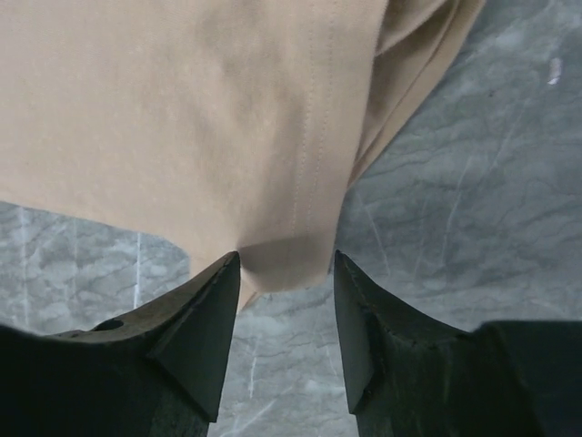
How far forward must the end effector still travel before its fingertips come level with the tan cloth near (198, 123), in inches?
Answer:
Approximately 1.4 inches.
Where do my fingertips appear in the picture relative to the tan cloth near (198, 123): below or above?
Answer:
In the picture, the fingertips are below the tan cloth near (198, 123).
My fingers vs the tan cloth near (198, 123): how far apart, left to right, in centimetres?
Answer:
Should be 3.4 centimetres left.
